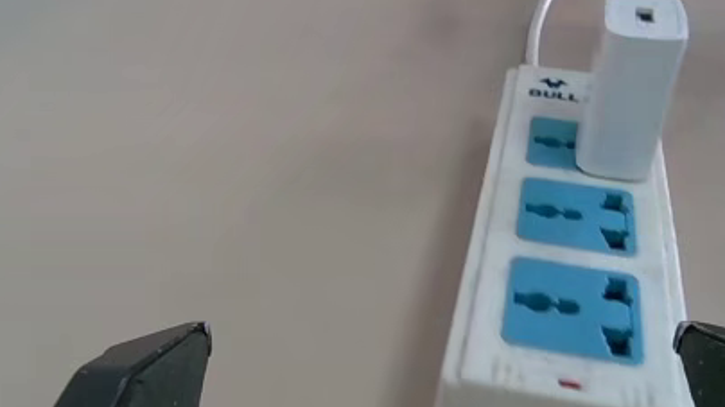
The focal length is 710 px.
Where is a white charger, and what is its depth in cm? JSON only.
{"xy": [636, 86], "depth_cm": 20.1}
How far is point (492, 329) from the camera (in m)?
0.171
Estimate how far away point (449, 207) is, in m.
0.256
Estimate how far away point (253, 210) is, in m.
0.248
